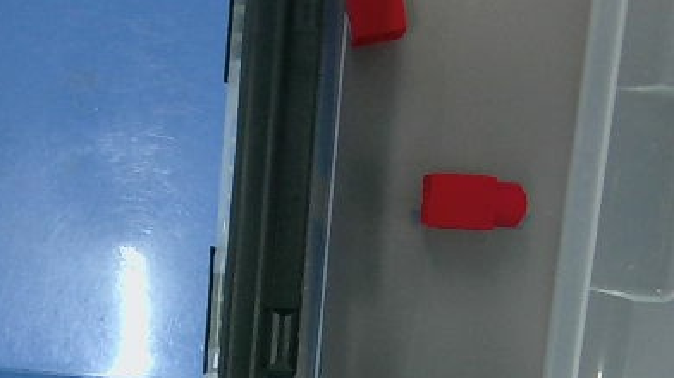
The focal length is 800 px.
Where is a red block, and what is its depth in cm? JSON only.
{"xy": [456, 201], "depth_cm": 45.4}
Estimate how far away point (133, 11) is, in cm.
48.8
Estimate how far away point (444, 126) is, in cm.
48.6
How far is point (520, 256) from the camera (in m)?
0.490
